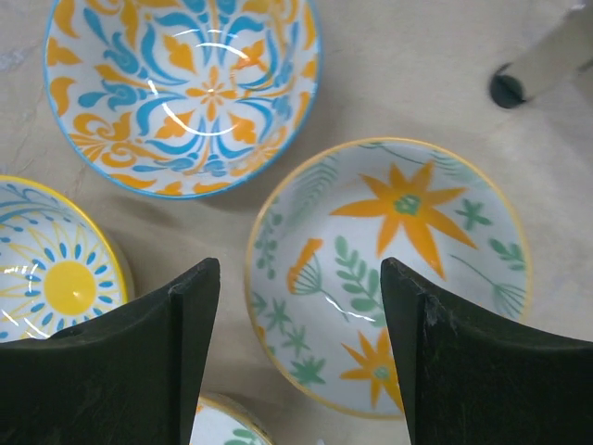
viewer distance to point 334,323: 0.195 m
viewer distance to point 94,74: 0.173 m
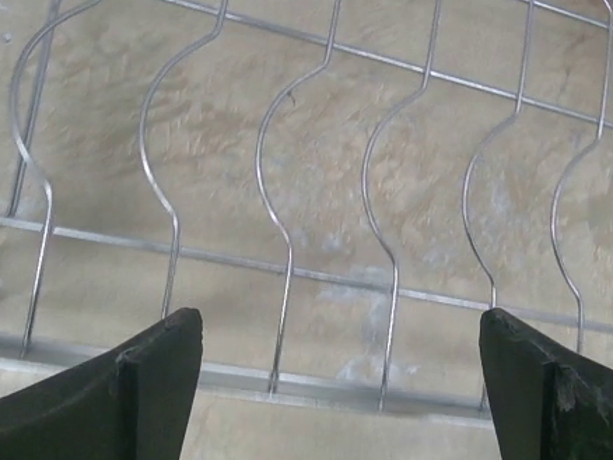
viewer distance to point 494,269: 0.250 m
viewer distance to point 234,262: 0.228 m
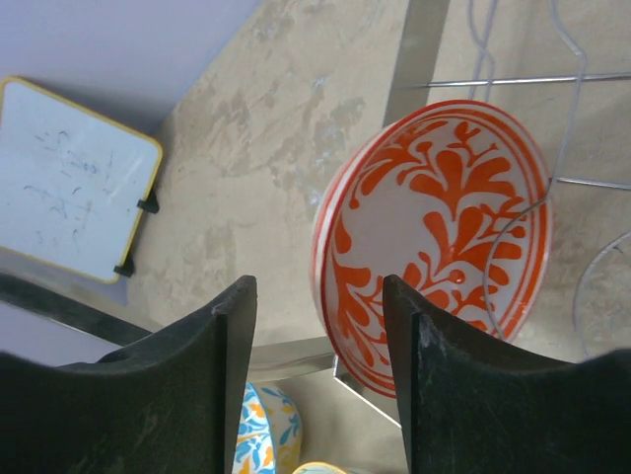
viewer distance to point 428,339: 0.086 m
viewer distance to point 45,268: 0.671 m
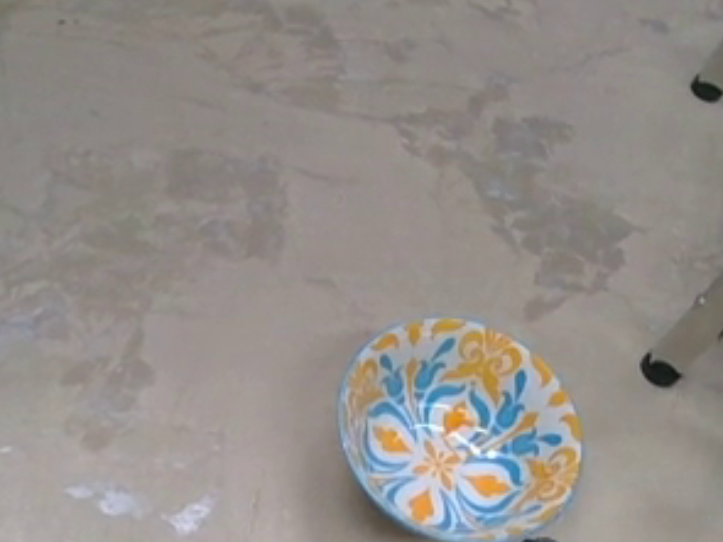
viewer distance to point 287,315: 0.533 m
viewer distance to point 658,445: 0.539 m
